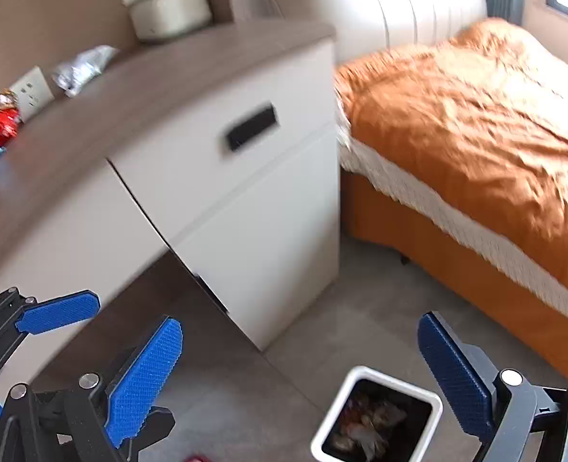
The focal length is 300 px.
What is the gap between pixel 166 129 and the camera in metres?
0.263

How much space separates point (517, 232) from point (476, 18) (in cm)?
143.5

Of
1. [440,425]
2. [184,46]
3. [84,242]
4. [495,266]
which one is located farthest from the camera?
[440,425]

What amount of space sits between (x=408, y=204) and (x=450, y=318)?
449mm

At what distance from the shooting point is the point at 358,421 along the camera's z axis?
612mm

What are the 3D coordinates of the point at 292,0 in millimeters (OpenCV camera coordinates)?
(11, -522, 515)

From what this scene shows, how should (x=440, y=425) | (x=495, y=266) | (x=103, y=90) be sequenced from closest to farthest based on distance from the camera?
1. (x=103, y=90)
2. (x=495, y=266)
3. (x=440, y=425)

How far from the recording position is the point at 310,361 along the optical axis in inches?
32.01

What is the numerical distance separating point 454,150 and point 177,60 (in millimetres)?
541

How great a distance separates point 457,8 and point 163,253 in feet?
4.844

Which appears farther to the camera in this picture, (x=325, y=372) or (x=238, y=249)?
(x=325, y=372)

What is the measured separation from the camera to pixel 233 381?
0.804m

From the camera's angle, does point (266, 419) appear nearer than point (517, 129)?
No

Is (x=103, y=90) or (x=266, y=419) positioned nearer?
(x=103, y=90)

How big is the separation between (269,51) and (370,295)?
2.657ft

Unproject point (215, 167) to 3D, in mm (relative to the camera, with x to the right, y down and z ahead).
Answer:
(-82, -75, 339)

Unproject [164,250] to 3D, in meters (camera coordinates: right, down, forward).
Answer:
(-0.151, 0.024, 0.348)

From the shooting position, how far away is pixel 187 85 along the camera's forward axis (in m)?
0.244

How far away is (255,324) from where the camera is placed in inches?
25.48

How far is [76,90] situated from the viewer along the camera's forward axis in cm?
36.6

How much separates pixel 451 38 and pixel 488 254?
1036mm

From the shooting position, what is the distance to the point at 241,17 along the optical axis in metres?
0.411

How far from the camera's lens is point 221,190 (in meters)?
0.369
